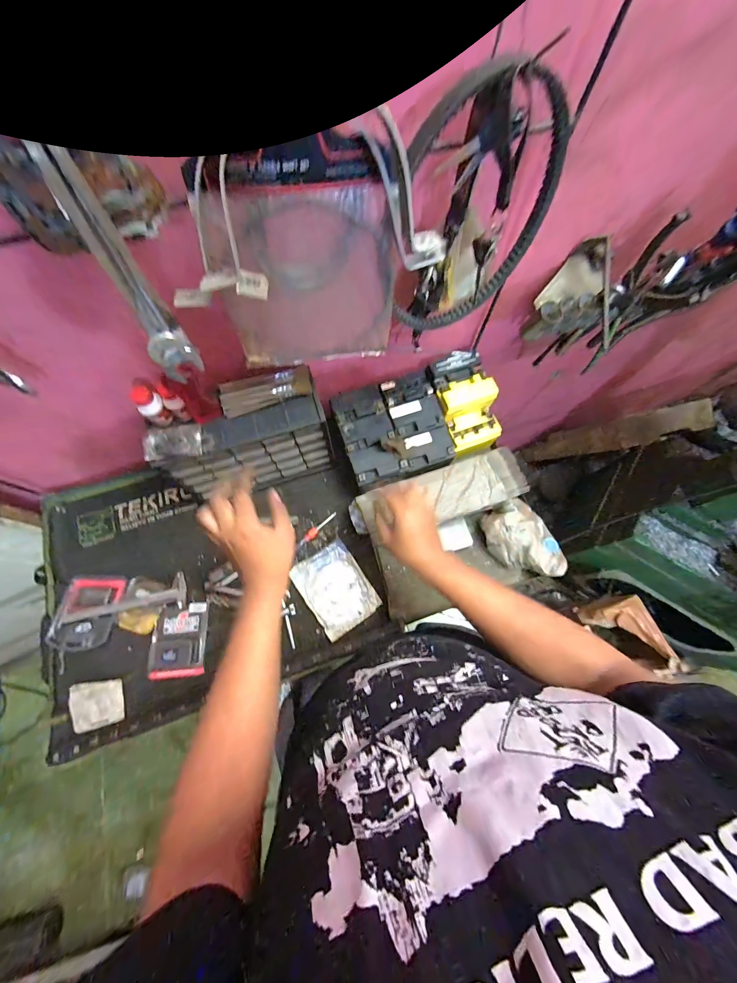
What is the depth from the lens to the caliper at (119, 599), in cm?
67.7
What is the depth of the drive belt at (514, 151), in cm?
43.3
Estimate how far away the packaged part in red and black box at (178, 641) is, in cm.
65.9
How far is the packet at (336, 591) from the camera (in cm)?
69.4
